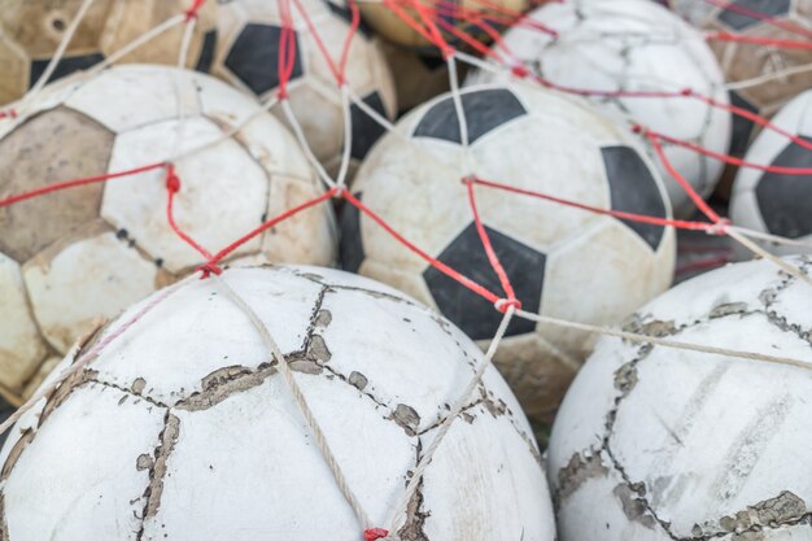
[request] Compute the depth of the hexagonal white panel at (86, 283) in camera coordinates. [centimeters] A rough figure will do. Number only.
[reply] 72
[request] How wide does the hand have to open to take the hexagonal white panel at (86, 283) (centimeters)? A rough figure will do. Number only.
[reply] 7
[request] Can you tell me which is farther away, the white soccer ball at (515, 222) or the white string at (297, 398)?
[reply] white soccer ball
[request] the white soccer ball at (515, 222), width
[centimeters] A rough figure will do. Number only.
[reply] 21
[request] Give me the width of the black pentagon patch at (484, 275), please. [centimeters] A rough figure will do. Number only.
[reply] 7
